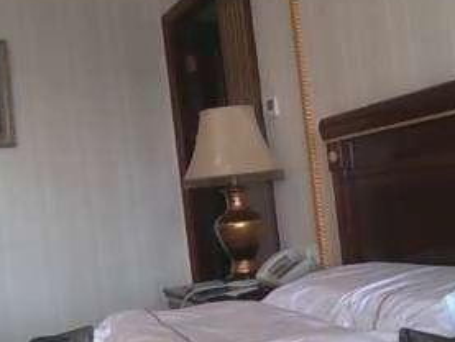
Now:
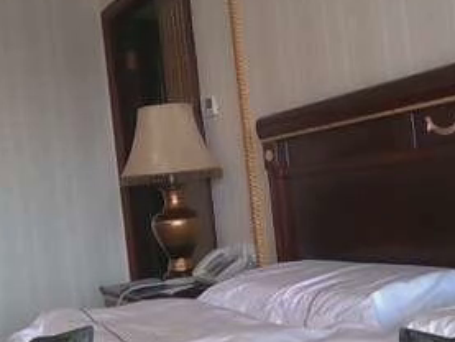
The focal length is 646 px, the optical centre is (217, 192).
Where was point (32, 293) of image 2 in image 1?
[96, 294]
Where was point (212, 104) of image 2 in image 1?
[274, 105]
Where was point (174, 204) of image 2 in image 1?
[237, 206]
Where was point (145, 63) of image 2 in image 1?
[205, 66]
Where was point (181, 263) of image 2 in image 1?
[244, 265]
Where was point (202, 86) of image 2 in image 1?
[264, 87]
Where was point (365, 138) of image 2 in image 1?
[433, 138]
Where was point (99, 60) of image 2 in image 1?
[160, 64]
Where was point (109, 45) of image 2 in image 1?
[170, 49]
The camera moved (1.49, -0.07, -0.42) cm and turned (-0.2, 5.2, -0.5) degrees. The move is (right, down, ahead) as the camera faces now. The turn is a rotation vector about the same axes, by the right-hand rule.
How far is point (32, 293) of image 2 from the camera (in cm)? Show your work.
In image 1: (96, 294)
Lens distortion: small
Without the rotation = (96, 294) rotated by (0.2, -5.2, 0.5) degrees = (33, 293)
Disparity in x = 33 − 32 = 1 px, too small to triangulate
Estimated depth ≈ 370.5 cm
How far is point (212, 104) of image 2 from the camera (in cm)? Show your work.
In image 1: (274, 105)
Lens distortion: small
Without the rotation = (274, 105) rotated by (0.2, -5.2, 0.5) degrees = (216, 103)
Disparity in x = 216 − 212 = 4 px, too small to triangulate
Estimated depth ≈ 283.8 cm
